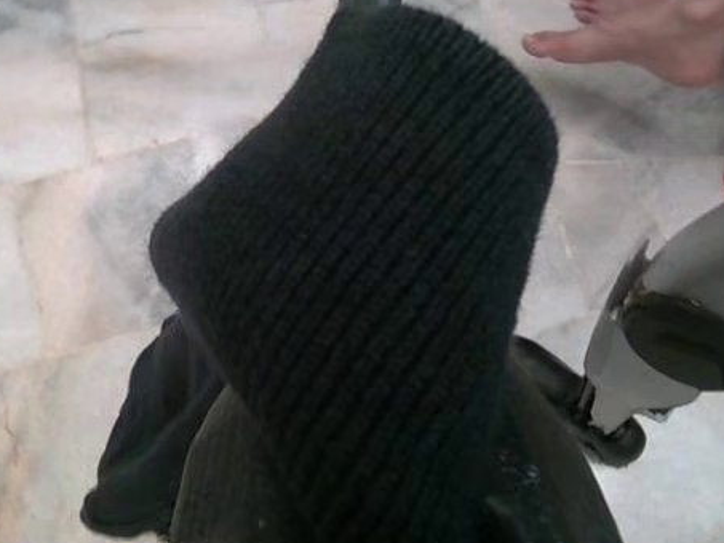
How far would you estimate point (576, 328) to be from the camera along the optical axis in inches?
31.86

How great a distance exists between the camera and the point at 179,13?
933mm

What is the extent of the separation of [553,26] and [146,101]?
0.599 m

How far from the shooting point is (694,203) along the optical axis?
0.887m

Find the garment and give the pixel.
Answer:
(358, 309)

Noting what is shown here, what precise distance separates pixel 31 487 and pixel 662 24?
906 mm

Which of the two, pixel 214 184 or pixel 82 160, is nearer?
pixel 214 184

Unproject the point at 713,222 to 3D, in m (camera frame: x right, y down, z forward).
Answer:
(0.205, -0.029, 0.392)

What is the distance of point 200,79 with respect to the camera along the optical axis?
35.55 inches

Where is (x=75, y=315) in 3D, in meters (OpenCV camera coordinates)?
(-0.361, 0.056, 0.789)

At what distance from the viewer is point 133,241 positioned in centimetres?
82.4

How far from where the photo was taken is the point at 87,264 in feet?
2.661

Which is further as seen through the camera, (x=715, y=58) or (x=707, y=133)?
(x=707, y=133)

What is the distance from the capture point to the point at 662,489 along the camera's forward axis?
0.752m

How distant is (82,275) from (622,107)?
0.766 metres

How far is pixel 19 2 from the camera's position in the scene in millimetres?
924

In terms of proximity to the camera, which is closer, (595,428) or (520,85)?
(520,85)

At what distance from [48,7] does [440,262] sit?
3.494 feet
